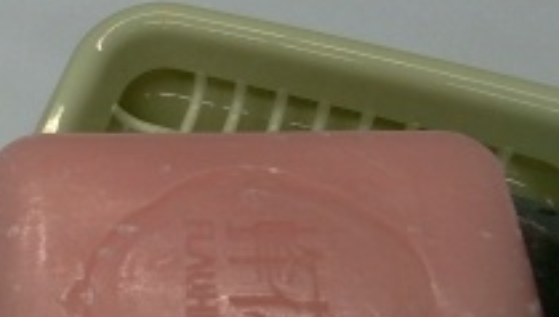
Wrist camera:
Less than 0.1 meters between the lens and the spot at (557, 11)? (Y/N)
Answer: N
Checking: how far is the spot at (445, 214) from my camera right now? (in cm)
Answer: 7.9
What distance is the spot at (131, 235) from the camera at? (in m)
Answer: 0.070
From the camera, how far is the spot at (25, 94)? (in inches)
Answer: 6.1
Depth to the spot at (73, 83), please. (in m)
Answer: 0.122
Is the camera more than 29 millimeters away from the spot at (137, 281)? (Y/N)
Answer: Y
